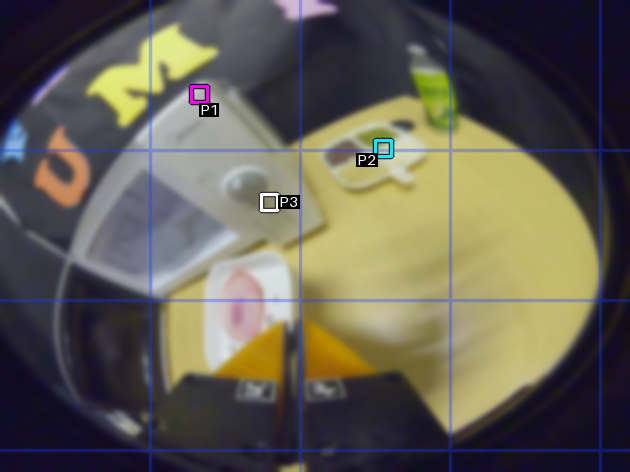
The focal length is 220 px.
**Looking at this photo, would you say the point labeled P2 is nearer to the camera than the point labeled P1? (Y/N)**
N.

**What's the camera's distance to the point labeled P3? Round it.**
About 9 inches.

